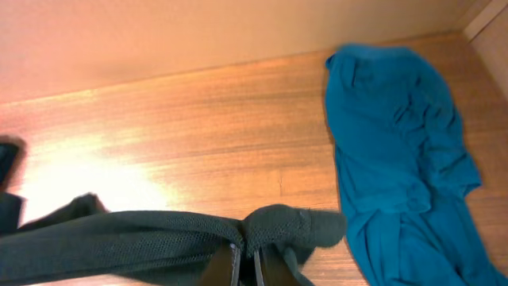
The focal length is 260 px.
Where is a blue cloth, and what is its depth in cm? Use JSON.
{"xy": [409, 175], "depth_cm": 45.1}
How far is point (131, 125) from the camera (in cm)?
60.3
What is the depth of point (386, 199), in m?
0.446
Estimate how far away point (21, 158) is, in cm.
60.1
